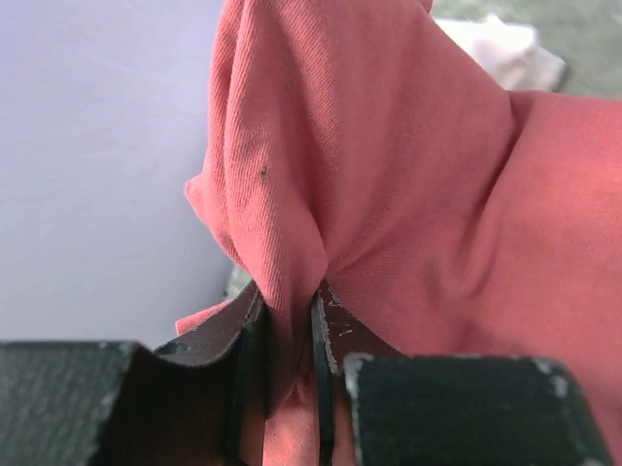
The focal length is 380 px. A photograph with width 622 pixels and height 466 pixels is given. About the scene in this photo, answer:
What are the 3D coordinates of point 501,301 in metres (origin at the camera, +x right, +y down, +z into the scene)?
(0.071, 0.024, 0.140)

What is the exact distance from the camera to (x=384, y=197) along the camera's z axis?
0.126 metres

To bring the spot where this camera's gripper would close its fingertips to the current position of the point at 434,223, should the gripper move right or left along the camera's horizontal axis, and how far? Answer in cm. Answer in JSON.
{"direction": "right", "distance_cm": 5.3}

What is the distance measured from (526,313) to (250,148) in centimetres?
11.2

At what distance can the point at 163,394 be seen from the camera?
4.2 cm

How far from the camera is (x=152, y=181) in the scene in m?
0.387

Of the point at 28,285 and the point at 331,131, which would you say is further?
the point at 28,285

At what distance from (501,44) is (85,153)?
1.113 ft

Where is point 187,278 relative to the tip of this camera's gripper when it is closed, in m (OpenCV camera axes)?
(-0.144, 0.035, 0.316)

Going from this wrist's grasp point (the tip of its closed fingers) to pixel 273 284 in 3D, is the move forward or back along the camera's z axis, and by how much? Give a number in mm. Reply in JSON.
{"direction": "back", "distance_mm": 47}

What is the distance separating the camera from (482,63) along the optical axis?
181 millimetres

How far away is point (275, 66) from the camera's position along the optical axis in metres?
0.094

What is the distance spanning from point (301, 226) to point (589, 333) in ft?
0.342

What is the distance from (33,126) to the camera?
0.315 m

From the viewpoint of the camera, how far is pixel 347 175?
10.9cm

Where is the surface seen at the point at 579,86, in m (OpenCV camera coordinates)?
(0.126, -0.069, 0.175)

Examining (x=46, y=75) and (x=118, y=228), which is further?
(x=118, y=228)

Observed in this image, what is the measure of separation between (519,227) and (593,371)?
0.175 ft

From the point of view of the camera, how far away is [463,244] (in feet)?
0.478

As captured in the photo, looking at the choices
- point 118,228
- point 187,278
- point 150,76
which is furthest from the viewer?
point 187,278

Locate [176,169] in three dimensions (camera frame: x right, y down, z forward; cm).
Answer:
(-13.8, -6.9, 39.4)

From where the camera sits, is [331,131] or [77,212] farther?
[77,212]

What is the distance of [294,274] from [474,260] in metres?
0.078

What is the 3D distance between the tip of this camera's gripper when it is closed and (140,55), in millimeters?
288

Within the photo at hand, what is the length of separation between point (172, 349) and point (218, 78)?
0.223ft

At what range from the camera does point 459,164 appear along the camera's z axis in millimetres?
139

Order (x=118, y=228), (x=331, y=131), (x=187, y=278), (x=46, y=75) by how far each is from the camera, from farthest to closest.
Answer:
(x=187, y=278) → (x=118, y=228) → (x=46, y=75) → (x=331, y=131)
